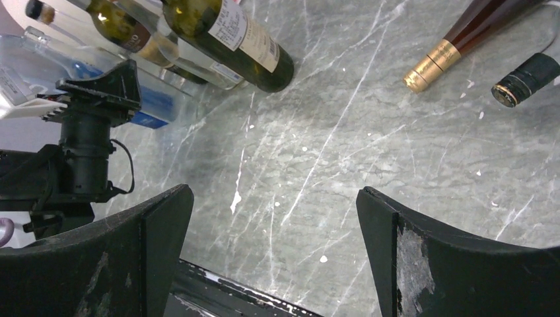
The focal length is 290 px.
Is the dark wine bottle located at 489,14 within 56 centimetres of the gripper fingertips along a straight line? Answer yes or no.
yes
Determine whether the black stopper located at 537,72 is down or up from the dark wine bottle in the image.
down
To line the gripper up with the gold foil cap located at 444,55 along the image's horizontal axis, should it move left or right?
right
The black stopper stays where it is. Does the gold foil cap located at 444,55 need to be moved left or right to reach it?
right
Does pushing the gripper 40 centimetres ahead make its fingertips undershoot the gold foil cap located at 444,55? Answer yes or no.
no
